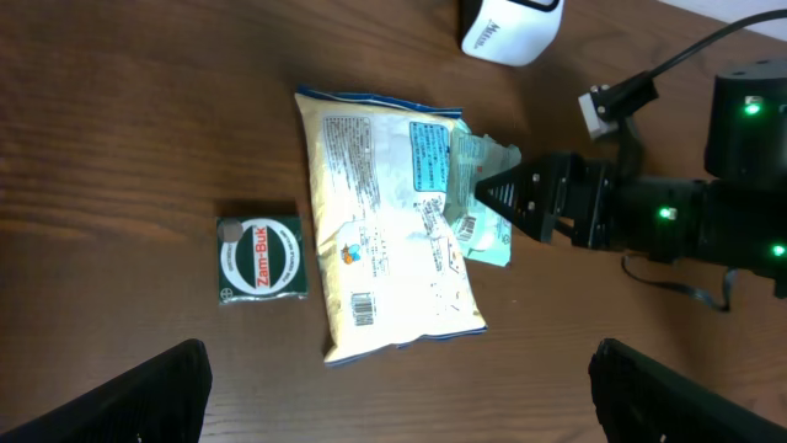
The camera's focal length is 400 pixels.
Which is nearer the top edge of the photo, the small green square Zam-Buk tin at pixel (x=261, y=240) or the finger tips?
the small green square Zam-Buk tin at pixel (x=261, y=240)
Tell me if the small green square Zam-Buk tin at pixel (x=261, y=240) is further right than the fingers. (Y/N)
N
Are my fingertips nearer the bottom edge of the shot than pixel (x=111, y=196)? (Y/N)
Y
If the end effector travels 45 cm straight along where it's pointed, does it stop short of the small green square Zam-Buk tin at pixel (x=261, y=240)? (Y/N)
N
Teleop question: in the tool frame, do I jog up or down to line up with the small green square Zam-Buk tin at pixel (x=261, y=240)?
down
